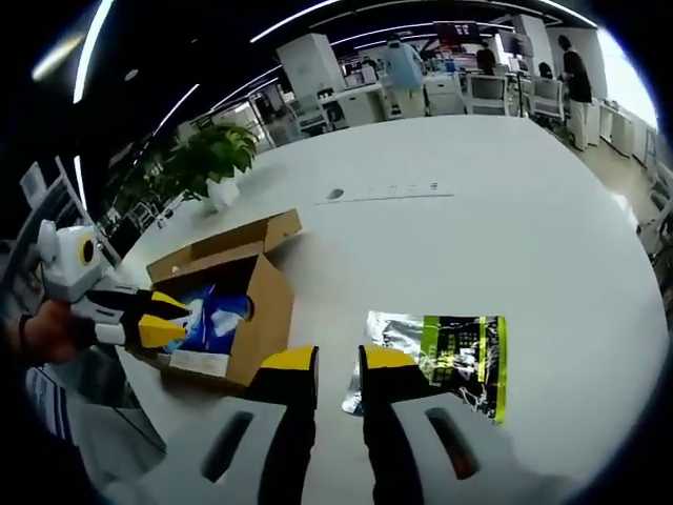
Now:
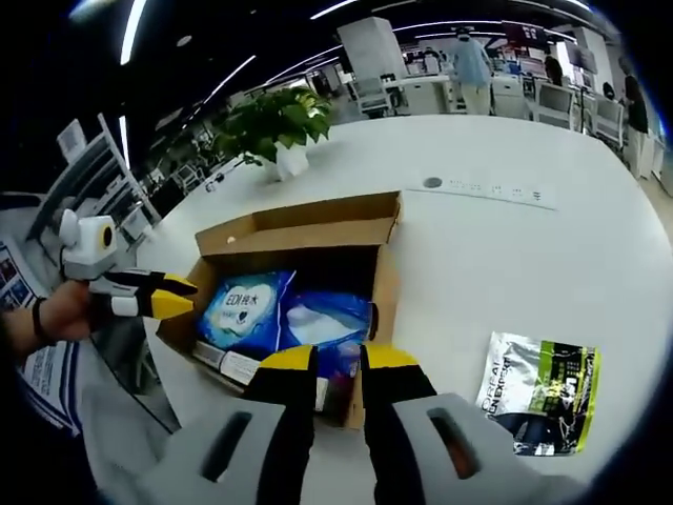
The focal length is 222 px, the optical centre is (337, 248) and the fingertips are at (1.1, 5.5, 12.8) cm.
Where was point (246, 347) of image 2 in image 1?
[186, 346]
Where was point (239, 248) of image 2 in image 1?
[178, 273]
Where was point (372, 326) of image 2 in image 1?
[250, 315]
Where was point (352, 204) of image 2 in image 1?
[259, 226]
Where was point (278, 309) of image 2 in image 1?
[203, 314]
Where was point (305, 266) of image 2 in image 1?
[220, 279]
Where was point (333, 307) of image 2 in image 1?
[238, 307]
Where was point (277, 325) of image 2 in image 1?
[203, 325]
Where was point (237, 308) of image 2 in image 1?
[180, 320]
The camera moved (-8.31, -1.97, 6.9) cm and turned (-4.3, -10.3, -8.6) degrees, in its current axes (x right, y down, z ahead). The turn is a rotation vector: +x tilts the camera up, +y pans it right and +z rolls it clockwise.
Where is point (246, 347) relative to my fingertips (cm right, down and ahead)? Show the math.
Same point in image 1: (186, 346)
Lens distortion: too large to triangulate
Depth ≈ 20.3 cm
Right of the camera ≈ -9.6 cm
Down from the camera ≈ 10.4 cm
Offset = (right, down, depth) - fingertips = (-9.6, 10.4, 20.3) - (1.1, 5.5, 12.8) = (-10.7, 4.9, 7.5) cm
Between the fingers? no
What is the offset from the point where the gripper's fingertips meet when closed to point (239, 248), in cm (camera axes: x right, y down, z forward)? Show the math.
Same point in image 1: (178, 273)
Lens distortion: large, but it has little effect on this depth
Corrected for the turn = (178, 273) rotated by (4.3, 10.3, 8.6) degrees = (232, 236)
Shift in y = 236 - 248 = -12 px
Pixels from centre = 236 - 248 = -12 px
Depth = (focal length * move down - pixels from centre * move ahead) / shift = (222 * (-1.97) - (-12) * 6.9) / (-12) = (-437.34 - (-82.8)) / (-12) = -354.54 / (-12) = 29.5 cm
Right of the camera ≈ -14.0 cm
Down from the camera ≈ 0.0 cm
Offset = (right, down, depth) - fingertips = (-14.0, 0.0, 29.5) - (1.1, 5.5, 12.8) = (-15.1, -5.5, 16.7) cm
Between the fingers? no
